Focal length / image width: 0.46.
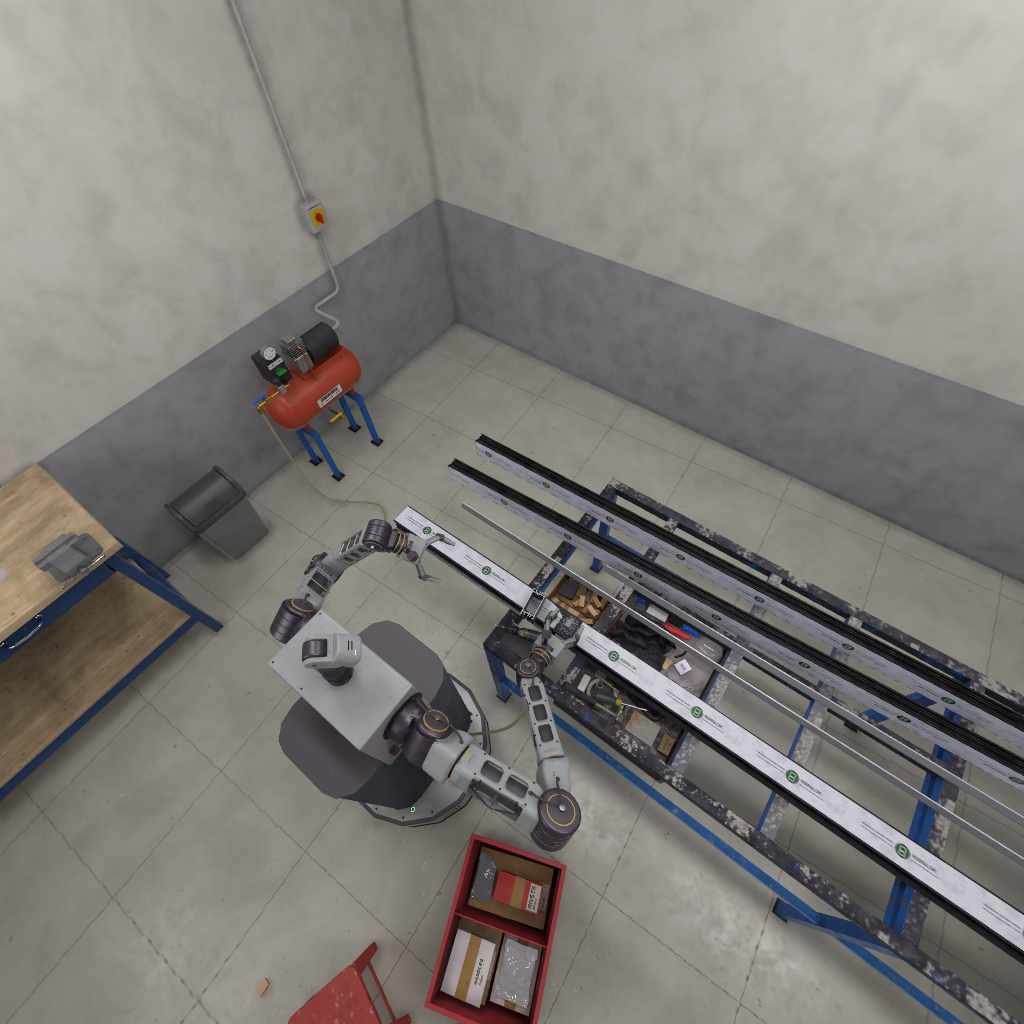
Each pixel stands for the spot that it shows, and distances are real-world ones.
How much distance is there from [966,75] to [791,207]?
57.5 cm

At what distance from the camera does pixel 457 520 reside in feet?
9.596

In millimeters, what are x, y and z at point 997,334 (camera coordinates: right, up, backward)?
(1849, 676, -1916)

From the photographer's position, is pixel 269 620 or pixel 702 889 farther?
pixel 269 620

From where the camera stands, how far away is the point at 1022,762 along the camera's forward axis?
1385 millimetres

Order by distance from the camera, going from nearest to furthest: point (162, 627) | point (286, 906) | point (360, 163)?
point (286, 906), point (162, 627), point (360, 163)

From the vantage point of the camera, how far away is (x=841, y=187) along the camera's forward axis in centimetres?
189.2

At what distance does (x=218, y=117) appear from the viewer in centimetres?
203.5

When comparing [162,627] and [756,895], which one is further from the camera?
[162,627]

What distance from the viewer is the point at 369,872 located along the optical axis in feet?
6.683

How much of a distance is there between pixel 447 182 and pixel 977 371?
2.843 meters

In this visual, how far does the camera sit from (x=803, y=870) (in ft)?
4.434

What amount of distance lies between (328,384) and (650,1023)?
3.031 meters

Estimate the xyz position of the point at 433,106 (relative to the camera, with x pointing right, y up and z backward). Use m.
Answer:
(-0.423, 2.184, -2.709)

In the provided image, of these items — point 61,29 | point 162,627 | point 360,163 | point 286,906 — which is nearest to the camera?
point 61,29

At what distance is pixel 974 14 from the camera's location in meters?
1.436

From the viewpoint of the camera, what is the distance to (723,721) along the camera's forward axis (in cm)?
150.8

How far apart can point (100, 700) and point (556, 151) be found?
10.938 ft

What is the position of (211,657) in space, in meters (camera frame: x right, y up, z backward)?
(-1.524, -0.738, -2.552)

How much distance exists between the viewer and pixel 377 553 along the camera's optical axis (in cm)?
283.2

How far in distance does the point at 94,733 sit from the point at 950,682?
3442 mm

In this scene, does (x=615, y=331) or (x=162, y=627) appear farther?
(x=615, y=331)

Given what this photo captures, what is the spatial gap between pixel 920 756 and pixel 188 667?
301.2 cm
